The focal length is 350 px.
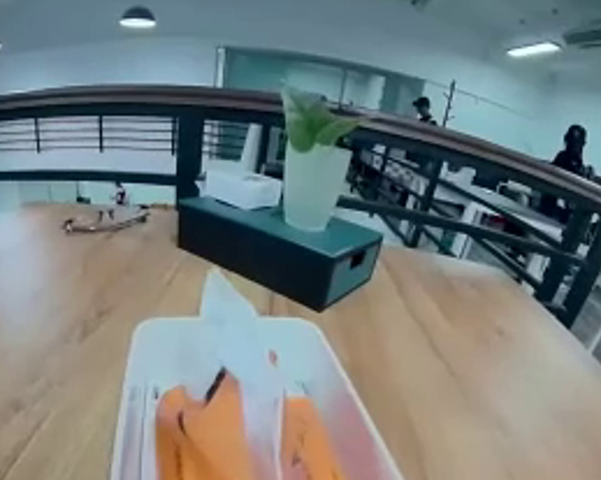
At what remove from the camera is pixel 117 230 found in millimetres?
519

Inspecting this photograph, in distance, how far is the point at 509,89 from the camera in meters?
5.738

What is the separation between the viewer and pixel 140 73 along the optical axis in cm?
537.5

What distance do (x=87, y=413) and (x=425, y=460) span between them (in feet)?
0.790

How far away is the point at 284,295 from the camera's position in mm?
398

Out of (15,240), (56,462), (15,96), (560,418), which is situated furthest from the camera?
(15,96)

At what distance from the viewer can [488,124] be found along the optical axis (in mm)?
5975

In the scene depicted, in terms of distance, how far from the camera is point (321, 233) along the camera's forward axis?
424 mm

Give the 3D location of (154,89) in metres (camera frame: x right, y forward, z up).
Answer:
(-0.349, 0.845, 0.391)

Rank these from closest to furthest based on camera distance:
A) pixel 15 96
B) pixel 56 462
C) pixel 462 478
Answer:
1. pixel 56 462
2. pixel 462 478
3. pixel 15 96

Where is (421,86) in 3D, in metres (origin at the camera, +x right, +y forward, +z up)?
(1.999, 5.909, 2.614)

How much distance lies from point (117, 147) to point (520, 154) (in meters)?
6.165

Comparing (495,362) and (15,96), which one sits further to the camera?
(15,96)

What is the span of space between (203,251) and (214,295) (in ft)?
1.047

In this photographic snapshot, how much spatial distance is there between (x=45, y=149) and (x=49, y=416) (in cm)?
710.3

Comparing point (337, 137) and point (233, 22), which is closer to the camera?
point (337, 137)

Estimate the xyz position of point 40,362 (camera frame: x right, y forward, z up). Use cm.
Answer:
(-20.8, 22.3, -8.7)

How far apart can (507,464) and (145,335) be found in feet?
0.915

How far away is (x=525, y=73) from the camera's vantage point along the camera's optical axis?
561.5cm

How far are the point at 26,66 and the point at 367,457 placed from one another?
704.4cm

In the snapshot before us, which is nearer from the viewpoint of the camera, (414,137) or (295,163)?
(295,163)

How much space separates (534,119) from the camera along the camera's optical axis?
582.8 cm

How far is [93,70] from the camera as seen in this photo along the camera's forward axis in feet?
16.856
